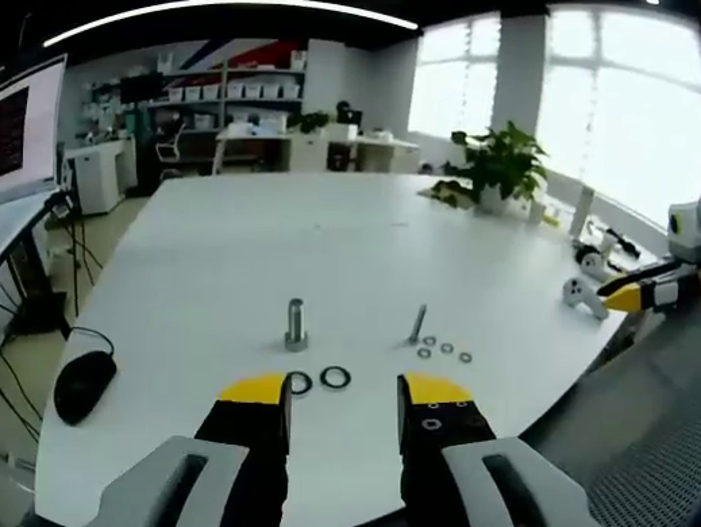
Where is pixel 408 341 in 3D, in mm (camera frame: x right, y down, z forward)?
(81, 108, 381)

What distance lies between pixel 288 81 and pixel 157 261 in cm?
524.6

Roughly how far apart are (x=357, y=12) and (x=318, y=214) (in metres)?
3.90

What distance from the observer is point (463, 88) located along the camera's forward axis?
2.92 m

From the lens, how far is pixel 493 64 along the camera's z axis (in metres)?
2.39

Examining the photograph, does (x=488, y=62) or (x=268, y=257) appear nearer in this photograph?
(x=268, y=257)

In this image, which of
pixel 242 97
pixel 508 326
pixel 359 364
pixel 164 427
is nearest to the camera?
pixel 164 427

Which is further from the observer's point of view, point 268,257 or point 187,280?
point 268,257

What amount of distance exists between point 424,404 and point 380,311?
347 mm

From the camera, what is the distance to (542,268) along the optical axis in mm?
632

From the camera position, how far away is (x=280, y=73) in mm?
4301

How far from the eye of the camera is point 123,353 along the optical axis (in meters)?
0.27

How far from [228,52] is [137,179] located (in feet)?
9.99

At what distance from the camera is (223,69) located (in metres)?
3.86

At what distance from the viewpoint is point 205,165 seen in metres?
4.03

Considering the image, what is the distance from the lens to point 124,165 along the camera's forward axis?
2678 mm

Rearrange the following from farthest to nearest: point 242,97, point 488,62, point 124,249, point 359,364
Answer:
point 242,97 → point 488,62 → point 124,249 → point 359,364

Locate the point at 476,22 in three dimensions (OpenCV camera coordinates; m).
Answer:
(1.650, -3.023, 2.384)

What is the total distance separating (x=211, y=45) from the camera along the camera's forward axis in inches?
144.55

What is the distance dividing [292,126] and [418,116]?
6.501ft

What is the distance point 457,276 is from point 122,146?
4.00 metres

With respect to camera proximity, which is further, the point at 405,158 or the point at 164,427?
the point at 405,158

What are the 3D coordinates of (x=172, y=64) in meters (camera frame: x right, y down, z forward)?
(-3.270, -3.635, 3.517)
